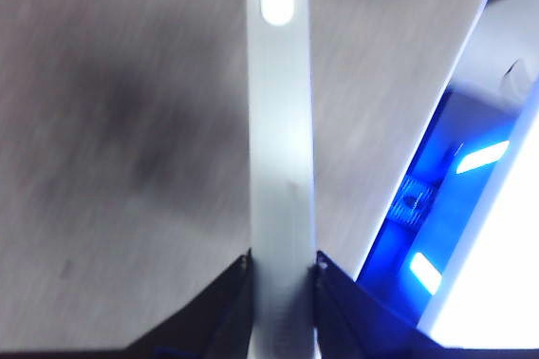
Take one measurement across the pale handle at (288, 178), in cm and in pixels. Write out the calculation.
Real span ≈ 1.7 cm
Edges: (250, 178), (313, 178)
Span in pixels = 313 - 250 = 63 px
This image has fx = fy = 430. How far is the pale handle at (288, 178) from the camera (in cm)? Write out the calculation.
Depth = focal length · real span / span in pixels = 430 · 1.7 / 63 = 11.6 cm
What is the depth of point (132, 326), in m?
0.249
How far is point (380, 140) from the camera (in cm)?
24.3
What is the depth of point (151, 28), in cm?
24.8
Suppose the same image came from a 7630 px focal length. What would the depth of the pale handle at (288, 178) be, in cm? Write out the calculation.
Depth = focal length · real span / span in pixels = 7630 · 1.7 / 63 = 205.9 cm
